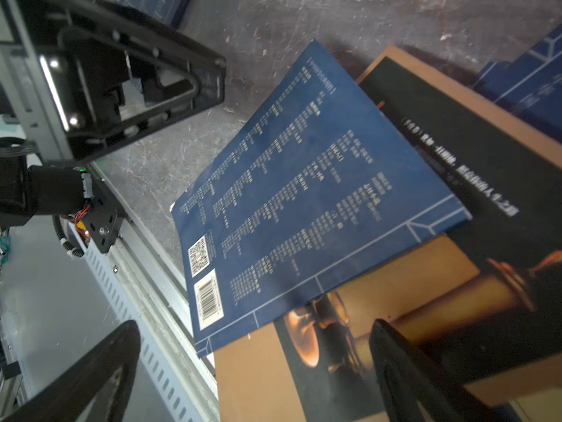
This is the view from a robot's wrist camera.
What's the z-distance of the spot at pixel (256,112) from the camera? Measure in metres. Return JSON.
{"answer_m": 0.175}
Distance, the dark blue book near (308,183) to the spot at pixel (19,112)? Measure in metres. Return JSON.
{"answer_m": 0.141}
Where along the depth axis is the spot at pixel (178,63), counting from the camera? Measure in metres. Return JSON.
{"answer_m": 0.104}
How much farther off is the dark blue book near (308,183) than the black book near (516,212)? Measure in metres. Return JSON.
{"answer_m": 0.044}
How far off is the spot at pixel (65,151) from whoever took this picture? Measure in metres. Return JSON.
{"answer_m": 0.099}
